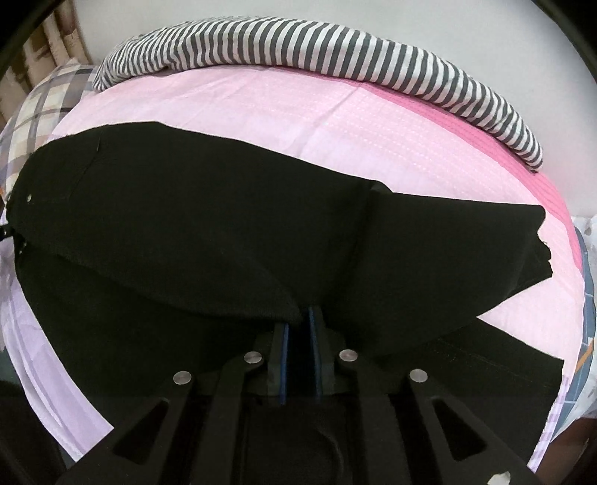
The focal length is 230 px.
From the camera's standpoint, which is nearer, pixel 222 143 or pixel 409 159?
pixel 222 143

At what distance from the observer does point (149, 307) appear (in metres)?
0.13

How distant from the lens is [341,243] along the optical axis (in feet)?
0.47

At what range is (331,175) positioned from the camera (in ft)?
0.51

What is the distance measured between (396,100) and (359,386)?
1.097ft

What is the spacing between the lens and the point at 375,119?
0.22 meters

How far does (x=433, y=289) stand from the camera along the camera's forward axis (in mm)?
130

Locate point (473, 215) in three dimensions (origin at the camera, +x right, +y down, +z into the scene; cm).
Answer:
(14.7, -3.2, 14.8)

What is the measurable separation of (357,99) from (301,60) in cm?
10.8

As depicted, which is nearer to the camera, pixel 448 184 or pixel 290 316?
pixel 290 316

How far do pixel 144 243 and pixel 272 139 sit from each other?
0.477ft

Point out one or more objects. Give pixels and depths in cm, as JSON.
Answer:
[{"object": "pants", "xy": [186, 231], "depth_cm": 13.6}]

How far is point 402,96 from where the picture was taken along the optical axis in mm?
250

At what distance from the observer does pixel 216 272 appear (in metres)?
0.13

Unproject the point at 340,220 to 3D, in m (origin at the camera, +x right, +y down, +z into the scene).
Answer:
(0.028, -0.021, 0.146)

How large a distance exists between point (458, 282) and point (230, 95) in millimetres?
318

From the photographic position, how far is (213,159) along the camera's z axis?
156mm

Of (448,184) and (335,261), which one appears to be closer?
(335,261)
